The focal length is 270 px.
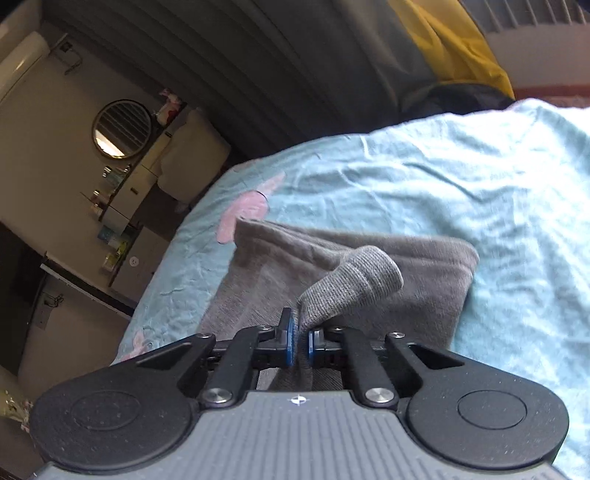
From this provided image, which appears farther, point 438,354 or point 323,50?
point 323,50

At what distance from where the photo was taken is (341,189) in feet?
0.921

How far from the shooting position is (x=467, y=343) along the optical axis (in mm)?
117

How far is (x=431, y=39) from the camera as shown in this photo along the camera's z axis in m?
0.545

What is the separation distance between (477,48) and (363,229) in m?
0.825

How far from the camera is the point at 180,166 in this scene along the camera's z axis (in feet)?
3.920

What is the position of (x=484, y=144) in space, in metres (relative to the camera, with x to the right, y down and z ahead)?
(0.157, -0.088, 0.182)

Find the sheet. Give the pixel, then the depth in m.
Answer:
(461, 185), 0.174 m

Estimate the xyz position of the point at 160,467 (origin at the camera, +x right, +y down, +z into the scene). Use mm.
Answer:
(-24, 38, 33)

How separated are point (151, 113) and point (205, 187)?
2.702 ft

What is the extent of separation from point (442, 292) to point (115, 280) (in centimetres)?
153.0

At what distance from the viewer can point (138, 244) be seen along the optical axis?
1297mm

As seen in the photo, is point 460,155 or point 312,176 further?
point 312,176

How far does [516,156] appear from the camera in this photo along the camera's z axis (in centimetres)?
15.2

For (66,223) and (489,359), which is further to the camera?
(66,223)

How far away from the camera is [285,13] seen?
64.5 cm

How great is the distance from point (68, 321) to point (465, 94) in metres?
2.366

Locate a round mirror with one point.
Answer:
(122,129)

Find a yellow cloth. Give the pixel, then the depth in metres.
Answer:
[454, 41], 0.529 metres

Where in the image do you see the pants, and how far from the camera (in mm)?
[424, 281], 136 mm

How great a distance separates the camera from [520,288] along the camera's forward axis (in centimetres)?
10.8
